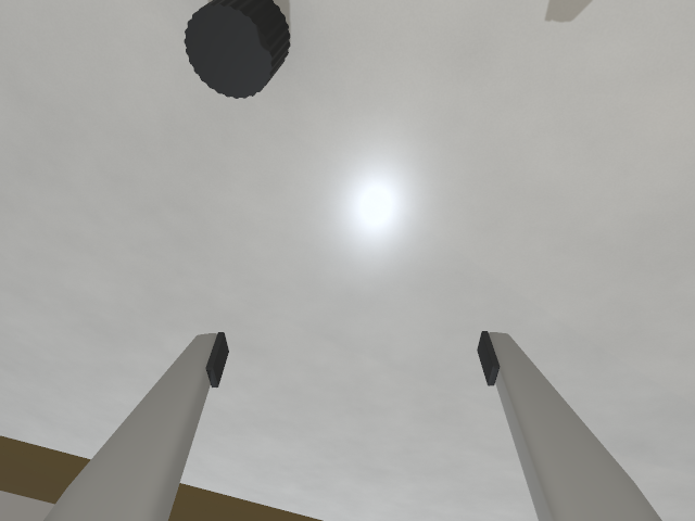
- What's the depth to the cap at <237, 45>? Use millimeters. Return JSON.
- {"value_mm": 146}
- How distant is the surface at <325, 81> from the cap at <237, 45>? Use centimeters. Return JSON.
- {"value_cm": 3.9}
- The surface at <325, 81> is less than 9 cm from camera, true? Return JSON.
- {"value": false}
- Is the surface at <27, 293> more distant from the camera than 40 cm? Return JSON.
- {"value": false}
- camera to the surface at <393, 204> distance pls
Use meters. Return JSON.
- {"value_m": 0.208}
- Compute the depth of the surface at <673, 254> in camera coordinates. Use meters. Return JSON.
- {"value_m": 0.200}
